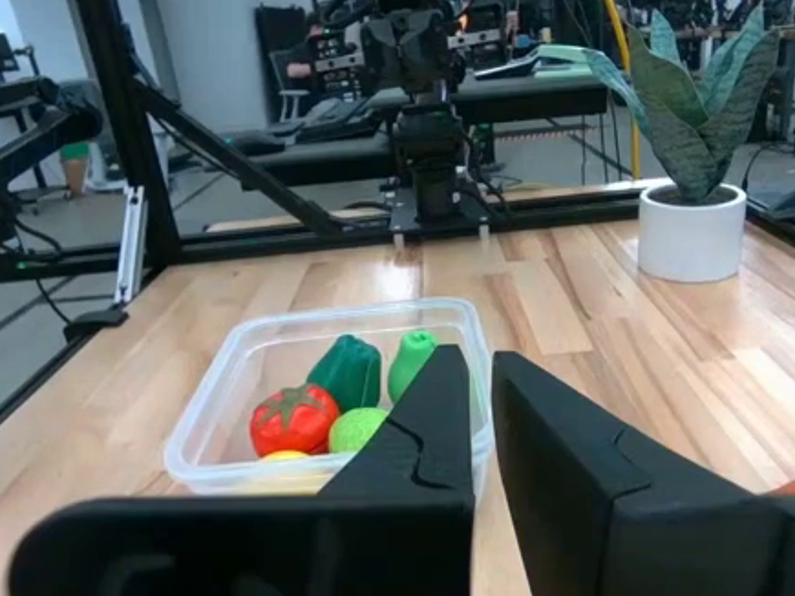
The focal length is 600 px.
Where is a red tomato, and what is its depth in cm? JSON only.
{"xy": [293, 417], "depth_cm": 34.4}
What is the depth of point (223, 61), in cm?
492.0
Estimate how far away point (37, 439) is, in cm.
43.5
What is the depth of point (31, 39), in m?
4.316
